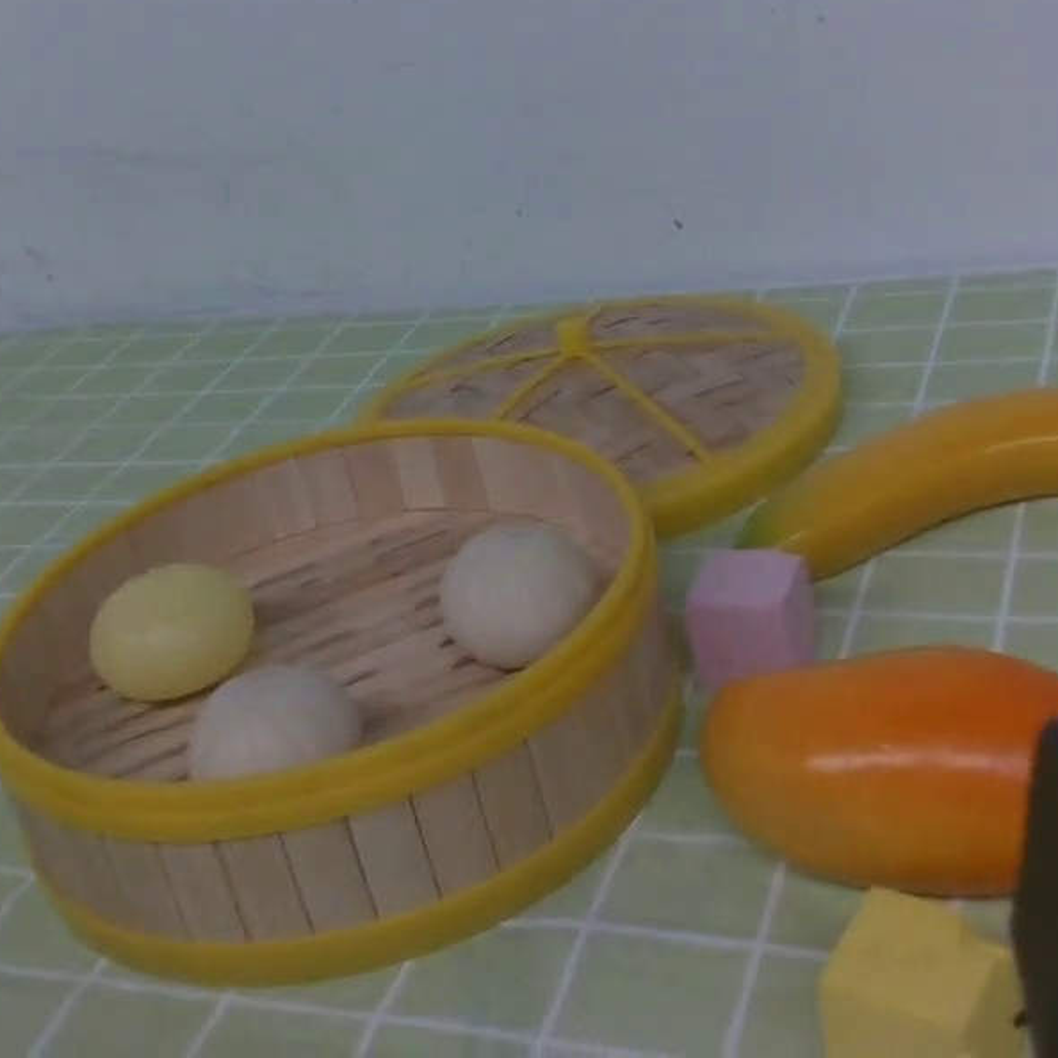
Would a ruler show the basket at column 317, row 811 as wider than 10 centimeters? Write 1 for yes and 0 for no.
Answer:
1
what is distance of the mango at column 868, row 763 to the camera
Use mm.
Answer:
426 millimeters
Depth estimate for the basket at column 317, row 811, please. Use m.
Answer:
0.439 meters
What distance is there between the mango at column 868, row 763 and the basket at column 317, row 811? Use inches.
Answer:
5.8 inches
